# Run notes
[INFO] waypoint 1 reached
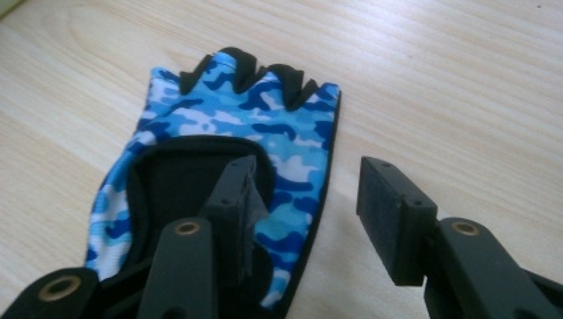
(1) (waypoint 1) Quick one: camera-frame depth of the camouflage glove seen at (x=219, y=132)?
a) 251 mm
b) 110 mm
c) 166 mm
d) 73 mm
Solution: b
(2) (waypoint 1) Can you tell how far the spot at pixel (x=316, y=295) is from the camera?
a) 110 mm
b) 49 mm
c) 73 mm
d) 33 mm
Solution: a
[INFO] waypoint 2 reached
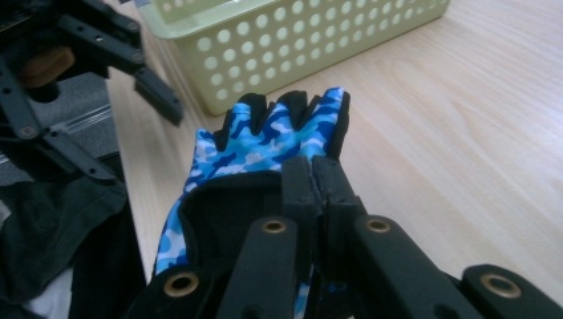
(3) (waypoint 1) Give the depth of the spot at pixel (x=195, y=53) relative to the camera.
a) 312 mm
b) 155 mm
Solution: b
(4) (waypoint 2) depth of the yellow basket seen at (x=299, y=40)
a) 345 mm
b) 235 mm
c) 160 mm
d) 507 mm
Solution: b
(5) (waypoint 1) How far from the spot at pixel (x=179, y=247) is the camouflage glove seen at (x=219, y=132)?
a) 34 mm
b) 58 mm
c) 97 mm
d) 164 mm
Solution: b
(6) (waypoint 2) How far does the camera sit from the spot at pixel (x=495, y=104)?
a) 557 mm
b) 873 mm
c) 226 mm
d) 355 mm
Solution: c
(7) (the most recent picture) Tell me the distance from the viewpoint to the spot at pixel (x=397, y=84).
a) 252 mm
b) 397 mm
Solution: a
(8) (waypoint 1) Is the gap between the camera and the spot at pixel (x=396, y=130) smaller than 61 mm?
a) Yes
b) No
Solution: b
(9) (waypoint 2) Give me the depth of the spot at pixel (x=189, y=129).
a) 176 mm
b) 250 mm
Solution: b
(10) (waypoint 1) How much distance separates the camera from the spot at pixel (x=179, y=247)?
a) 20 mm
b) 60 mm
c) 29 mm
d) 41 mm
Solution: b
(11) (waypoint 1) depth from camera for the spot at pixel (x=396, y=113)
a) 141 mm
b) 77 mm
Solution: a
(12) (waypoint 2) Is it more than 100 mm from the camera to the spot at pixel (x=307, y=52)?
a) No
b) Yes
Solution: b
